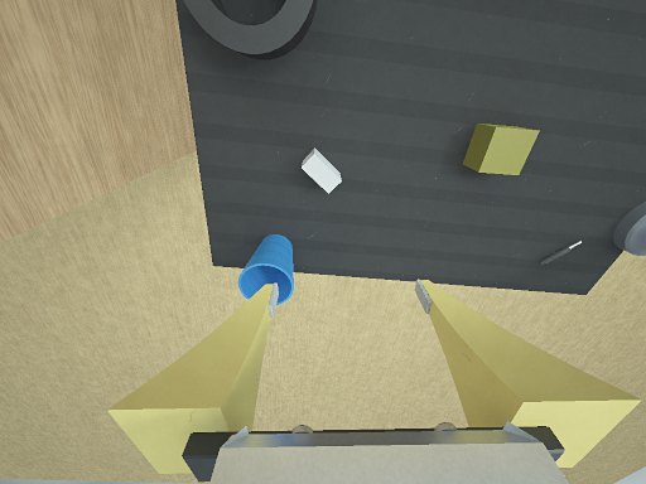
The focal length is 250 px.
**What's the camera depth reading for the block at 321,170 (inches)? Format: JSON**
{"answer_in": 11.6}

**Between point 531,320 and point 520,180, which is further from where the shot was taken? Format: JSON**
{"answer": "point 531,320"}

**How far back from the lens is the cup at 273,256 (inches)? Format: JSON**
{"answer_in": 12.3}

